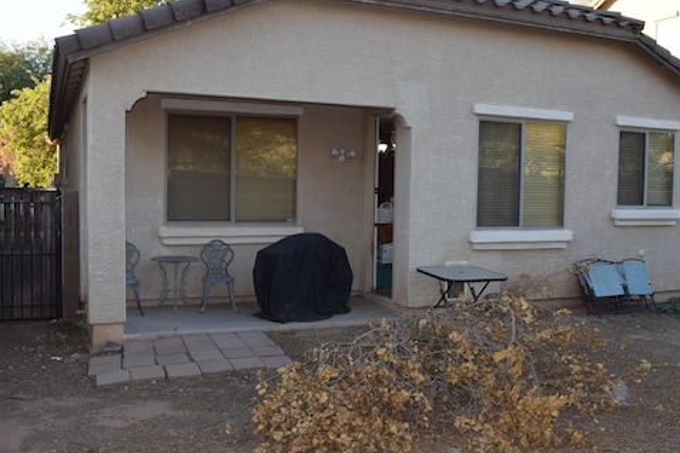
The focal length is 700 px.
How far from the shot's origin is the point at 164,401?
5.68m

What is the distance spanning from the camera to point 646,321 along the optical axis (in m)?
9.23

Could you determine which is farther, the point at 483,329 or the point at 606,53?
the point at 606,53

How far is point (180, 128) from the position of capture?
903 cm

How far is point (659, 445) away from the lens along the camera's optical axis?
15.7 ft

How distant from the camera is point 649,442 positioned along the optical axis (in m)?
4.82

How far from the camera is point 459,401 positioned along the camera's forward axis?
526cm

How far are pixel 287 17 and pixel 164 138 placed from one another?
2376mm

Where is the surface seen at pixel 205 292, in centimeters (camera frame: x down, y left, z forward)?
(80, 163, 856)

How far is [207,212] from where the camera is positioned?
922 cm

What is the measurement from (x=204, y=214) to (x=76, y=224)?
5.14 ft

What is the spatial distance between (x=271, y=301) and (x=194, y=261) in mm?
1207

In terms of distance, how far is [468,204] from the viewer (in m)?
8.74

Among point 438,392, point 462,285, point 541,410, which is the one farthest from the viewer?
point 462,285

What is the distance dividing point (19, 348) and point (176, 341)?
5.26ft

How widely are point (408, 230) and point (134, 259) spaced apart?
334 cm

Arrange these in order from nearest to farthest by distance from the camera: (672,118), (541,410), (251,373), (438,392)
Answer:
(541,410) → (438,392) → (251,373) → (672,118)

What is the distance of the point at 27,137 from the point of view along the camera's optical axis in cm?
2297

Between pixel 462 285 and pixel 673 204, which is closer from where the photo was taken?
pixel 462 285

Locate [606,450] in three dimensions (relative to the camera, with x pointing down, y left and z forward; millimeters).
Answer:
(1514, -1798, 4664)

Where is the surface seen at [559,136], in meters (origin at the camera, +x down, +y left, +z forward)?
(-1.23, -2.99, 9.43)

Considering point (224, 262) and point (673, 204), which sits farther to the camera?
point (673, 204)

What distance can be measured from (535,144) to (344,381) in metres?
5.52
